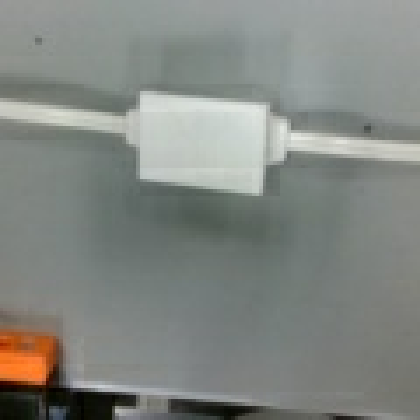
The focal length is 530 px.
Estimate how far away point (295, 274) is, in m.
0.22
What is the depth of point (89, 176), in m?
0.21
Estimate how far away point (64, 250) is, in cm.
22.1
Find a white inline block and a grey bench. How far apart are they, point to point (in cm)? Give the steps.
White inline block: pixel (204, 141), depth ≈ 17.7 cm
Grey bench: pixel (211, 288), depth ≈ 22.6 cm
Difference across the image ≈ 5.5 cm
Depth difference = 22.6 − 17.7 = 4.9 cm
Distance = √(difference across the image² + depth difference²) = √(5.5² + 4.9²) = 7.4 cm
